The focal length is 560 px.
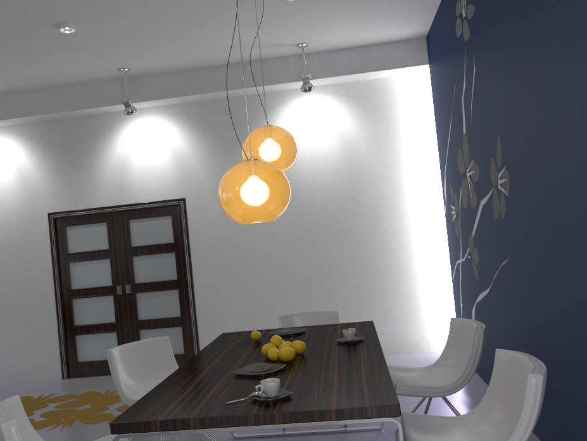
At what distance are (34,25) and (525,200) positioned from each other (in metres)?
4.23

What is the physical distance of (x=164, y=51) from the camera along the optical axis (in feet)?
19.1

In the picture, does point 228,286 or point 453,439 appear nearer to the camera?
point 453,439

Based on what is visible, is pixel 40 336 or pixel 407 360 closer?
pixel 407 360

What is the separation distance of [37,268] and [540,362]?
616cm

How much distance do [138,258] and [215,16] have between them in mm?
3120

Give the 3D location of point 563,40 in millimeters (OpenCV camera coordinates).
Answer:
(1260, -839, 2664)

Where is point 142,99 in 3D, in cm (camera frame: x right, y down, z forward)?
(-176, -140, 652)

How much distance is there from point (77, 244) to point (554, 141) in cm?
571

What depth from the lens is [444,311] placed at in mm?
6440

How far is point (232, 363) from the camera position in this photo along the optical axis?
10.1 ft

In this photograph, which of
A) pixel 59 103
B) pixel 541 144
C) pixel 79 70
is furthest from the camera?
pixel 59 103

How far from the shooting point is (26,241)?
6924 mm

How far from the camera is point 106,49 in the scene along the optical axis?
18.3 ft

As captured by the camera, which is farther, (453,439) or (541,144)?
(541,144)

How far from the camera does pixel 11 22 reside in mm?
4741

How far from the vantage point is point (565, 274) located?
291 centimetres

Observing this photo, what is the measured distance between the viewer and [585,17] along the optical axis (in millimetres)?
2417

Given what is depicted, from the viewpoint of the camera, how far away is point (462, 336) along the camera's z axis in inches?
144

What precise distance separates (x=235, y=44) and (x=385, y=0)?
1.60 metres

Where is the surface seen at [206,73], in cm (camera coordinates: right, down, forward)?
(-101, -169, 646)

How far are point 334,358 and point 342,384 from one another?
1.74ft

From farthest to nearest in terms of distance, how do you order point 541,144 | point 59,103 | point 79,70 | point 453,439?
point 59,103
point 79,70
point 541,144
point 453,439
